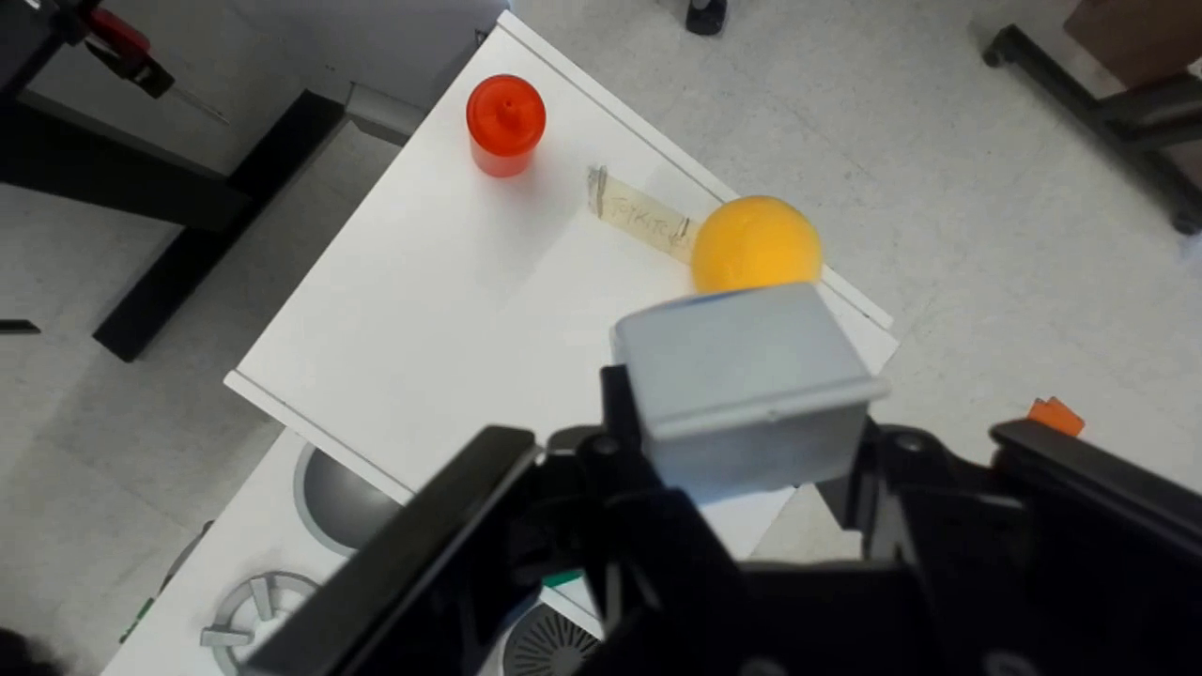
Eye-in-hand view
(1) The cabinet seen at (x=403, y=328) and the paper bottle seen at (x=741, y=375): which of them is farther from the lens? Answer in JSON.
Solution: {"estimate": "cabinet"}
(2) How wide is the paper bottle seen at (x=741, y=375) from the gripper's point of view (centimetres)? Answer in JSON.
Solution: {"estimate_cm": 4.7}
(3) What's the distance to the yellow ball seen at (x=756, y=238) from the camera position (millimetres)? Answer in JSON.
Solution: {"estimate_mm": 343}
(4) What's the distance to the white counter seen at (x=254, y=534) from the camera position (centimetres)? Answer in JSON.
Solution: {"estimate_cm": 74.6}
